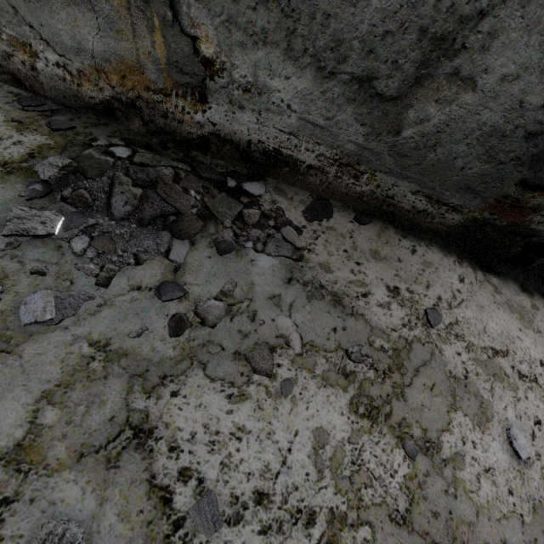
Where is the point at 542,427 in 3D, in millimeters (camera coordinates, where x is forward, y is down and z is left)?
(1993, 1143, -1984)

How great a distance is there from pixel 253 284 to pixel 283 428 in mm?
946

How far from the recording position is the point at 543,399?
2.13m

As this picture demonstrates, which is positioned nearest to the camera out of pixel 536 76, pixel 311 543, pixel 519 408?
pixel 311 543

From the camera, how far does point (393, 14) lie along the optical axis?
1.61 metres

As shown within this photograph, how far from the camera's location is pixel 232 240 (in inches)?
85.4

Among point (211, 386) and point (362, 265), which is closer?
point (211, 386)

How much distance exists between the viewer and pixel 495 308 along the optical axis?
8.33 ft

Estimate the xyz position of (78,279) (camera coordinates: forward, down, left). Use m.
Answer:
(1.70, 0.05, 1.21)

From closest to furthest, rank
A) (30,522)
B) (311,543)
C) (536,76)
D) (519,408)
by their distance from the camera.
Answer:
(30,522), (311,543), (536,76), (519,408)

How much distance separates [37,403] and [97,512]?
581mm

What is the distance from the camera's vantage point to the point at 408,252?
264 cm

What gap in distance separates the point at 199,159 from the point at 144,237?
1054mm

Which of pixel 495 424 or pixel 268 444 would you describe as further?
pixel 495 424

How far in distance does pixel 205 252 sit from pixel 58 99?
2060 mm

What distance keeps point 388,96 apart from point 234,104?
1177 millimetres

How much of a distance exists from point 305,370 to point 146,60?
100 inches

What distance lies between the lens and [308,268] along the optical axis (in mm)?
2219

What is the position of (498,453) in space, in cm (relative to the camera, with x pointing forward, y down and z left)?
(180, 120, -150)

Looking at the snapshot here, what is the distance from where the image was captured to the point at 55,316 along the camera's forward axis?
1556mm

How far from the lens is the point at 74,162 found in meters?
1.96

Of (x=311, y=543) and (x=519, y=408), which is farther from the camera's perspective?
(x=519, y=408)

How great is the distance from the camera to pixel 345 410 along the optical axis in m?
1.69
